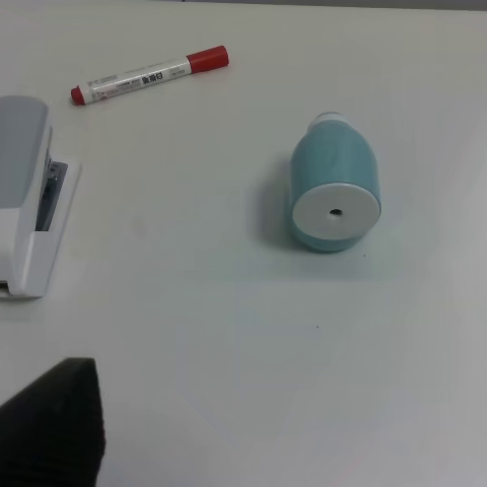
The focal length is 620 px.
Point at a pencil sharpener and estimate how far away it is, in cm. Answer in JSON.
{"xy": [334, 195], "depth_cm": 40.0}
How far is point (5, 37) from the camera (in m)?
0.599
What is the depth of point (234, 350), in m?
0.415
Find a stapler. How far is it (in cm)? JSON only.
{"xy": [16, 193], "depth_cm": 40.2}
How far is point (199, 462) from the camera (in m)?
0.371
